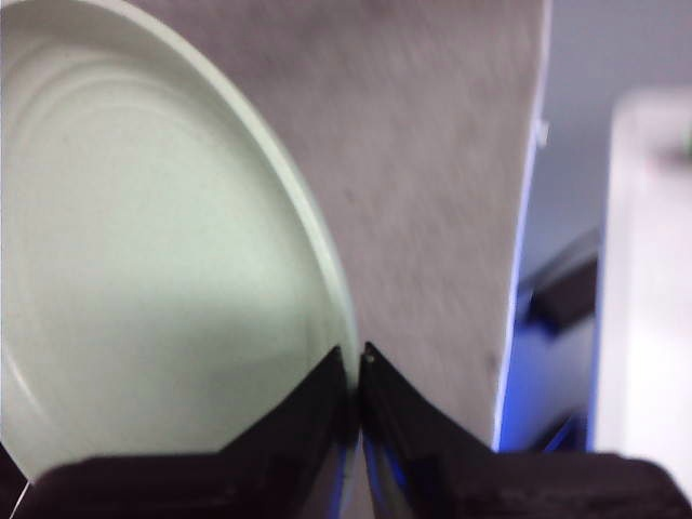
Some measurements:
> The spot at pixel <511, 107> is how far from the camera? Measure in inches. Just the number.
15.3
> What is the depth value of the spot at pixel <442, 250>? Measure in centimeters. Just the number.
34.8
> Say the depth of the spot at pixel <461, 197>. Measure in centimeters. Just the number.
36.3
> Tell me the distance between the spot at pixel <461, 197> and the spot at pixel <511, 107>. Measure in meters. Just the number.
0.090
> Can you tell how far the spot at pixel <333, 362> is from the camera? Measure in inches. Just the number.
4.6
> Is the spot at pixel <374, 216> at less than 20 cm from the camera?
nope
